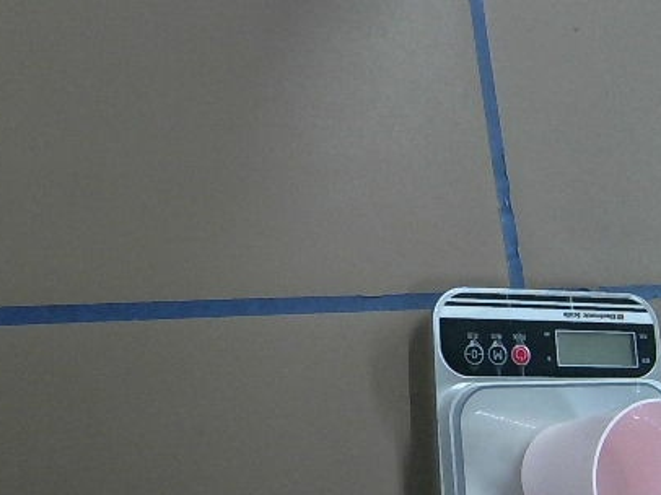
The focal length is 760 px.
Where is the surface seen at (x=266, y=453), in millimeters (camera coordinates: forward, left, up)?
(410, 35, -112)

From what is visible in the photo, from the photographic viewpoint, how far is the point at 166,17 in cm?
45.3

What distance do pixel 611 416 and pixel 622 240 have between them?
0.18m

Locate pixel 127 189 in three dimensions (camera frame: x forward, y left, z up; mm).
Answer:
(423, 114, 32)

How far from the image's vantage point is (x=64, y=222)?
1.344 feet

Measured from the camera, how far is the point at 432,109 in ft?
1.59

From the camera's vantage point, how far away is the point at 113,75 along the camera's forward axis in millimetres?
436

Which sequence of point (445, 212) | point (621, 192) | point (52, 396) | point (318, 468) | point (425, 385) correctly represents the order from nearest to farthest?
1. point (52, 396)
2. point (318, 468)
3. point (425, 385)
4. point (445, 212)
5. point (621, 192)

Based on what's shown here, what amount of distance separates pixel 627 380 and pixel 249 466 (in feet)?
0.73

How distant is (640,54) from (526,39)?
89 millimetres

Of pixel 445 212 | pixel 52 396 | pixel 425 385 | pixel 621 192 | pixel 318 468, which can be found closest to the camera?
pixel 52 396

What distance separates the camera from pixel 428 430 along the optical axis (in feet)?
1.43

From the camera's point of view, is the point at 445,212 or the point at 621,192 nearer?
the point at 445,212

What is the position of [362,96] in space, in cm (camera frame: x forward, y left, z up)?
(47.5, -2.0, 9.4)

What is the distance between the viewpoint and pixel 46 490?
37.8cm

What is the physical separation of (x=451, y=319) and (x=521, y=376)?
5.3cm

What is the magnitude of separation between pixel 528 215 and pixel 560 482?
18.3 centimetres

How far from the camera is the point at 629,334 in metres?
0.46

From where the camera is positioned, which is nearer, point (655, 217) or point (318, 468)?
point (318, 468)

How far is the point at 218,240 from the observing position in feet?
1.41

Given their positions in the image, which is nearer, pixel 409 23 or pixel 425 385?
pixel 425 385

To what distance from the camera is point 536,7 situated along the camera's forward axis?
1.727 feet

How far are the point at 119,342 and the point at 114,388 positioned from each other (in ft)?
0.08
